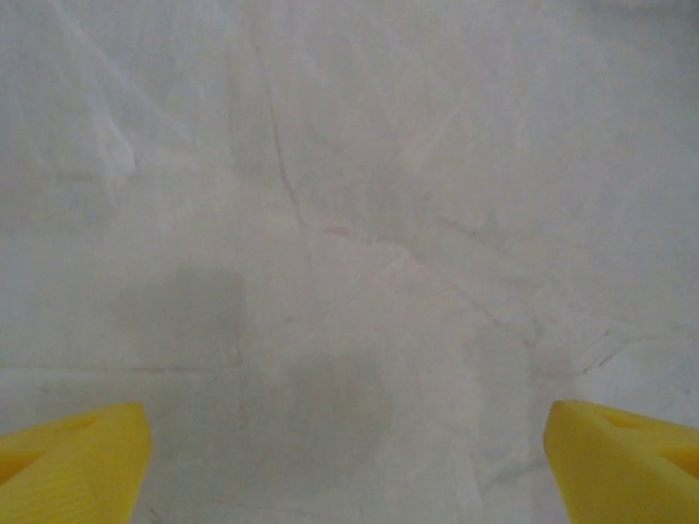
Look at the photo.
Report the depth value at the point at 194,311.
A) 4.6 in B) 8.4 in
A
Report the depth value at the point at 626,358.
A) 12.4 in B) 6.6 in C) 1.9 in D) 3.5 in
B
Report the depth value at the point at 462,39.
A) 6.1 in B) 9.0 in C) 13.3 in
A
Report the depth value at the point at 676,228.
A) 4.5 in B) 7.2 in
B
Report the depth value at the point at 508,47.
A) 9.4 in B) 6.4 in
B
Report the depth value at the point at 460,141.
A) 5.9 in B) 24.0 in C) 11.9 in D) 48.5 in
A
